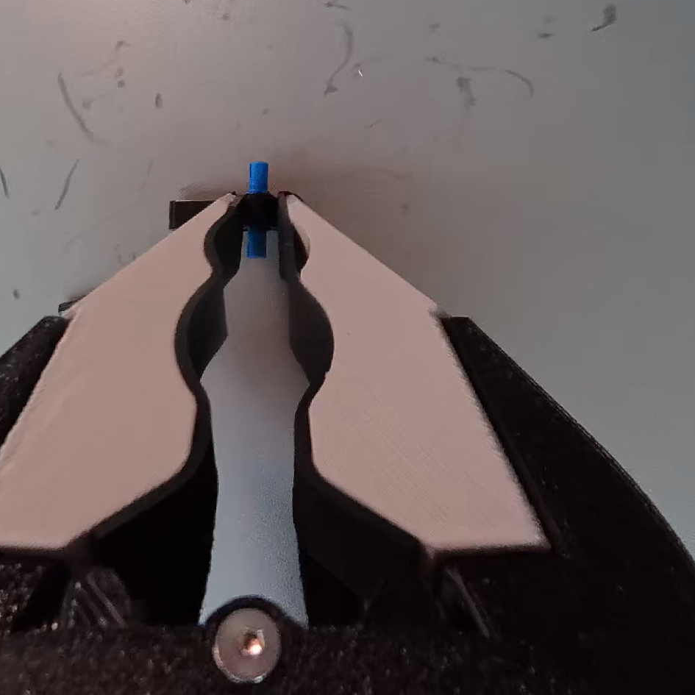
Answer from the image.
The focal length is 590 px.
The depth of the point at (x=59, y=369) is 82 mm.
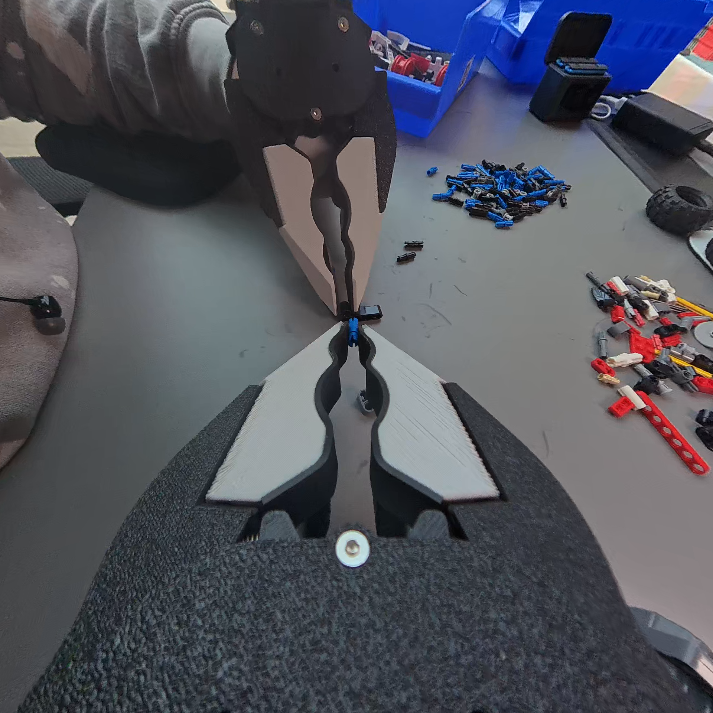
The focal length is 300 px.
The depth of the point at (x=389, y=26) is 481 mm.
